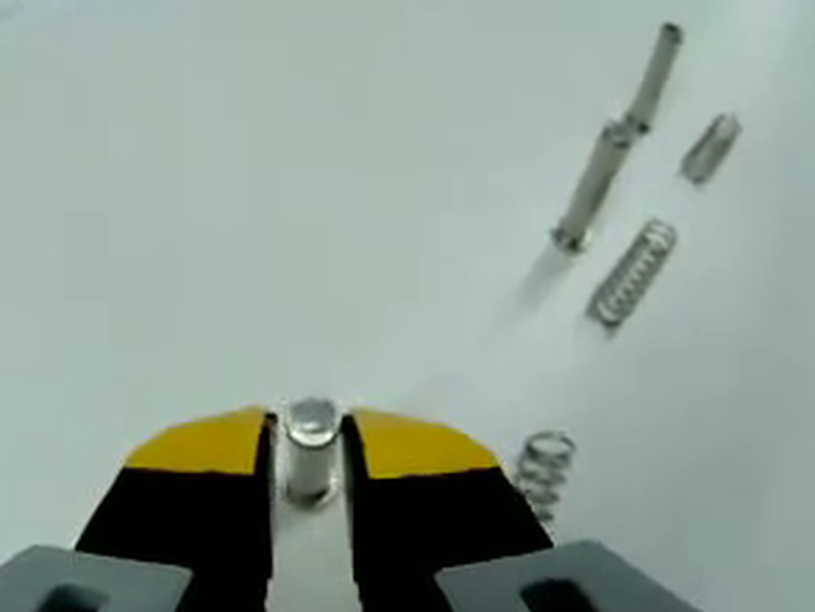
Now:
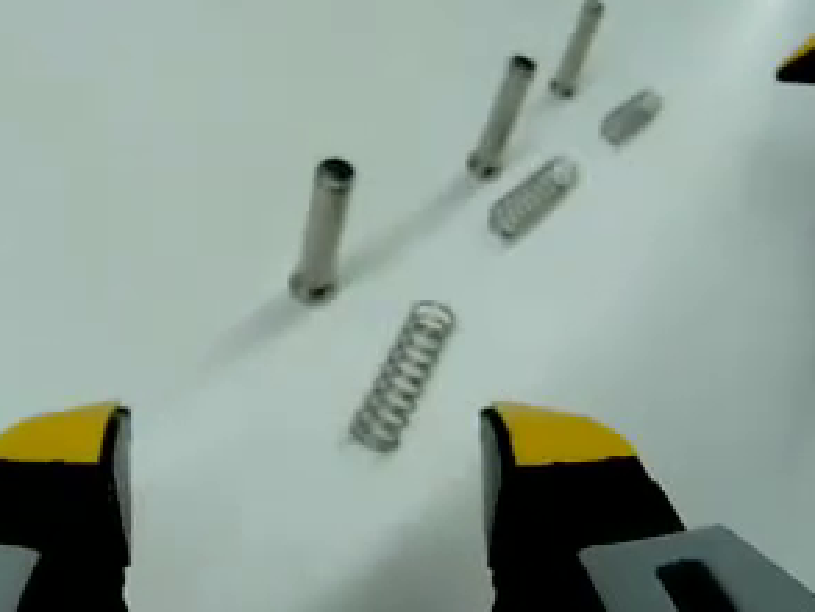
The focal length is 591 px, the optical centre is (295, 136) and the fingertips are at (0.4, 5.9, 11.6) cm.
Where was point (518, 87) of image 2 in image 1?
[613, 156]
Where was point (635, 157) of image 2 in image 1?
[719, 192]
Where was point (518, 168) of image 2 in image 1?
[607, 233]
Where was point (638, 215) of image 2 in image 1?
[733, 268]
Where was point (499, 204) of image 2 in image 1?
[601, 288]
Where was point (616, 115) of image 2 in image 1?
[697, 150]
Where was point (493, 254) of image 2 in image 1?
[596, 347]
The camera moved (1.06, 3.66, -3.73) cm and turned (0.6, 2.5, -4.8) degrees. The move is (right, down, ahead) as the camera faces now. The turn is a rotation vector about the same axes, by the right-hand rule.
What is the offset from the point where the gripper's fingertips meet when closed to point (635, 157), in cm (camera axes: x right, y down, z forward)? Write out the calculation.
In image 1: (719, 192)
Lens distortion: too large to triangulate
Depth: about 27.5 cm
Right of the camera: about 17.9 cm
Down from the camera: about 1.1 cm
From the fingertips = (right, down, depth) - fingertips = (17.9, 1.1, 27.5) - (0.4, 5.9, 11.6) = (17.5, -4.8, 15.9) cm
Would closing now pinch that exact spot? no
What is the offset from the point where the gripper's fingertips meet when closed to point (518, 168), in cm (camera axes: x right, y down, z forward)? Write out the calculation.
In image 1: (607, 233)
Lens distortion: too large to triangulate
Depth: about 26.1 cm
Right of the camera: about 10.4 cm
Down from the camera: about 1.5 cm
From the fingertips = (right, down, depth) - fingertips = (10.4, 1.5, 26.1) - (0.4, 5.9, 11.6) = (10.0, -4.4, 14.5) cm
Would closing now pinch that exact spot? no
